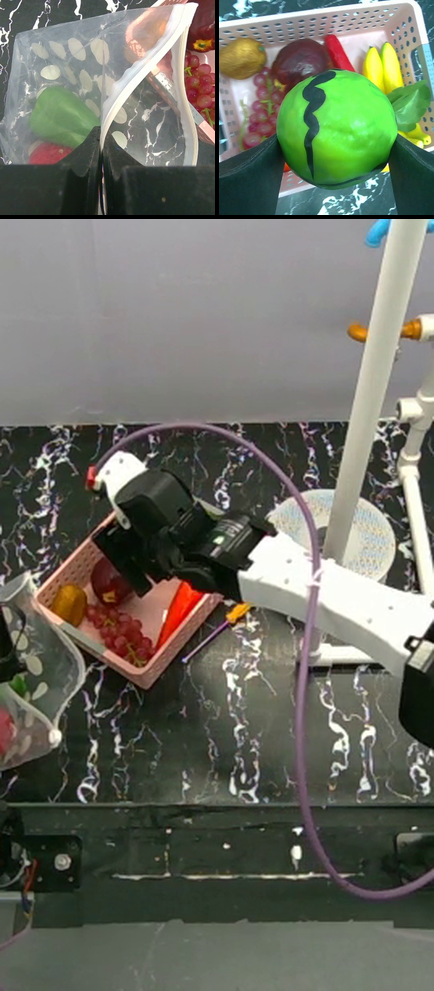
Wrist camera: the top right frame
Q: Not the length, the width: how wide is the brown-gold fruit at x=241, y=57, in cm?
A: approx. 6.3 cm
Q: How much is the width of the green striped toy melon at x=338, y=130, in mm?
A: approx. 70 mm
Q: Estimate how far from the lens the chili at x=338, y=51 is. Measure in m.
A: approx. 0.285 m
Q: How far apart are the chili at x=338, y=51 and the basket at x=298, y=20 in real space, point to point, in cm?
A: approx. 7.1 cm
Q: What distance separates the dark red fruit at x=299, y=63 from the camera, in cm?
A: approx. 24.0 cm
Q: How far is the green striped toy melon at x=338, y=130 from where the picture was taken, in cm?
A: approx. 9.9 cm
